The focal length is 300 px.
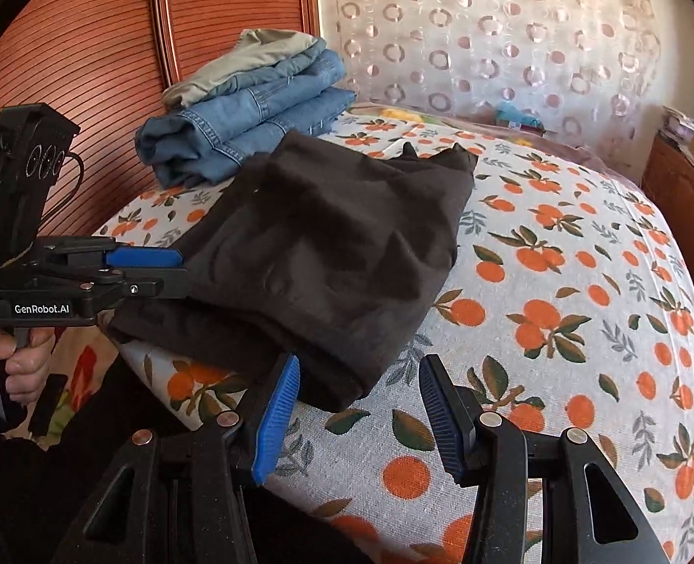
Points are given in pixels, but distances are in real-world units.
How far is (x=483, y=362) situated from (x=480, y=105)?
2.102 metres

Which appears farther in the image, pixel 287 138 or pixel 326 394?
pixel 287 138

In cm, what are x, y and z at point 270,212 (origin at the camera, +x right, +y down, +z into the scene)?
(-6.0, -5.4, 22.9)

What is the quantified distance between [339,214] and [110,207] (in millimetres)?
812

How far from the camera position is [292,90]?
33.8 centimetres

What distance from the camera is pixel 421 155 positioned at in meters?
0.339

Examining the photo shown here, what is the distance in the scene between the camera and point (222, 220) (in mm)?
237

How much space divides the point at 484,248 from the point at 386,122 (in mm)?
326

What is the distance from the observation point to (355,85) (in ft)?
6.484

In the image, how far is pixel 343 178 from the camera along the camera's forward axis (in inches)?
9.35

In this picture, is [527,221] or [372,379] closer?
[372,379]

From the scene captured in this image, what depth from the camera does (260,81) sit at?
31.4 centimetres

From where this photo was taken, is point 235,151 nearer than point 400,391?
No

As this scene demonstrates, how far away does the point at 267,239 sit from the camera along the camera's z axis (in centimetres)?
21.1

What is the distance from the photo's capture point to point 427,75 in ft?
5.502

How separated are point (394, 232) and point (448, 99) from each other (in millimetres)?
2068

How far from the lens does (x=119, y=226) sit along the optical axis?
1.001 ft

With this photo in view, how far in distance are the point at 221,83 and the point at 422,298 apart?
342mm

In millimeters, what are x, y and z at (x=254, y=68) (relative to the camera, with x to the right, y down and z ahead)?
(-124, -279, 314)

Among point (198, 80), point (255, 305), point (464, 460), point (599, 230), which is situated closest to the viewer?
point (464, 460)

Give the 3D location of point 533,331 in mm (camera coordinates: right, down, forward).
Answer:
(115, 30, 162)

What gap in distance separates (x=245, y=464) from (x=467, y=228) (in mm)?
229

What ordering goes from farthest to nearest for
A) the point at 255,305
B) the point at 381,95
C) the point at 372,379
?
the point at 381,95 > the point at 255,305 > the point at 372,379
